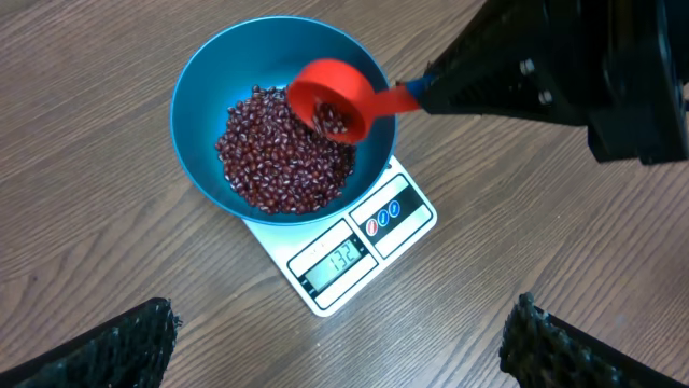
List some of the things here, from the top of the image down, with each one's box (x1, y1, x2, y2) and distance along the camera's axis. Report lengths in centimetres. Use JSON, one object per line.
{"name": "blue bowl", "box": [170, 16, 396, 225], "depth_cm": 30.0}
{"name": "white digital kitchen scale", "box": [244, 156, 437, 317], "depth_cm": 32.1}

